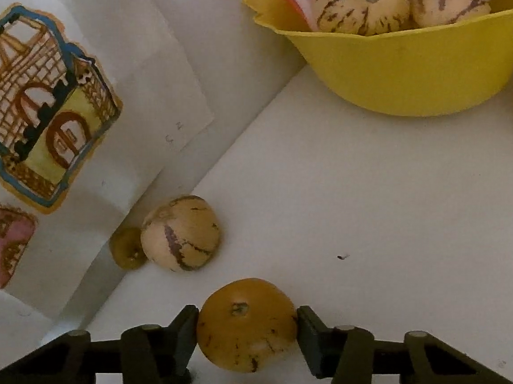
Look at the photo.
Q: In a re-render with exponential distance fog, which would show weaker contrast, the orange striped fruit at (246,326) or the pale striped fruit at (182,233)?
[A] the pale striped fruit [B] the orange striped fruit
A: A
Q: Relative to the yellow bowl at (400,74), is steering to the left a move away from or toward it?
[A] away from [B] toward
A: A
